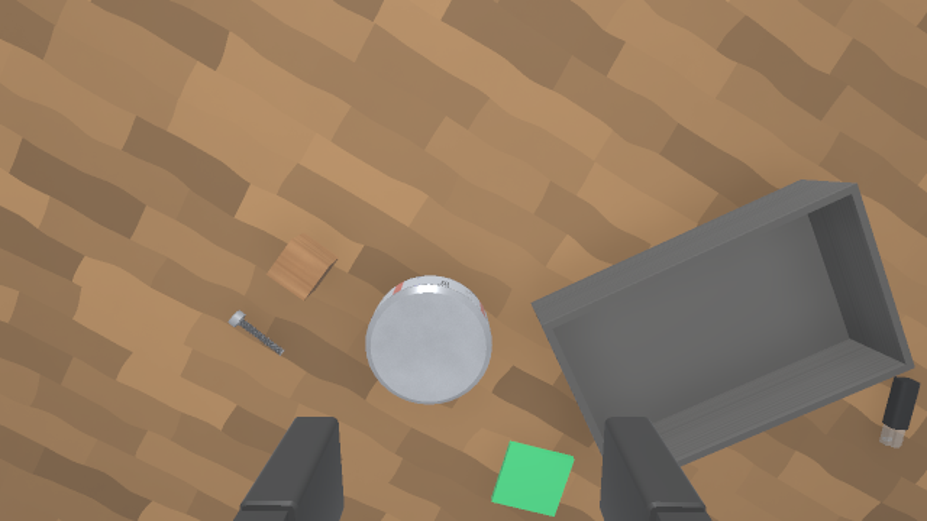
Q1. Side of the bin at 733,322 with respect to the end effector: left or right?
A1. Right.

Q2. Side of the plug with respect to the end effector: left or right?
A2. Right.

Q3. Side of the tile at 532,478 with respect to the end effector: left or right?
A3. Right.

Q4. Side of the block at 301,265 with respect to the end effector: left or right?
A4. Left.

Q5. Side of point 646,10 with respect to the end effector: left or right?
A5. Right.

